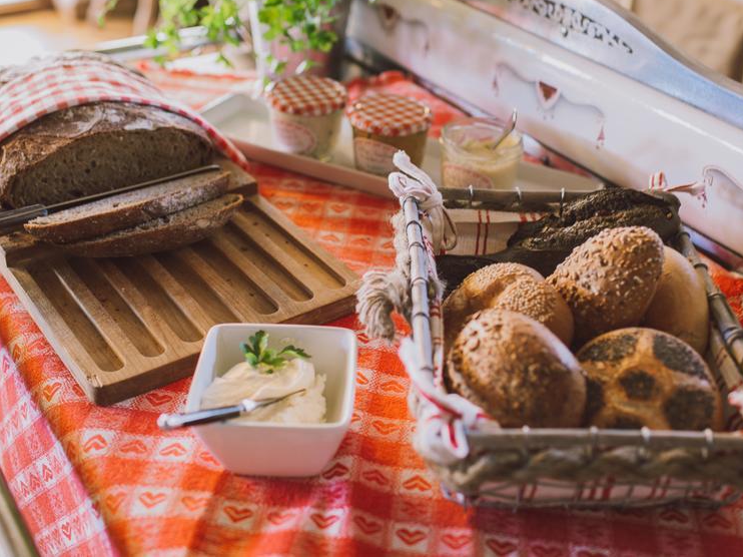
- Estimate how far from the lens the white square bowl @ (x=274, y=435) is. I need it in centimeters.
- 86.7 centimetres or so.
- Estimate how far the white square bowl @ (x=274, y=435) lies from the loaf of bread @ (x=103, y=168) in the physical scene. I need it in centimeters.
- 40.7 centimetres or so.
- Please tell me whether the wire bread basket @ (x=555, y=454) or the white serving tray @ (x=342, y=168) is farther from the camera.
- The white serving tray lies farther out.
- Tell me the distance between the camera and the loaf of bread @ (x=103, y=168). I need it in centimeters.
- Its depth is about 116.4 centimetres.
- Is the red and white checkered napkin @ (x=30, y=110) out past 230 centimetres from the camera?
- No.
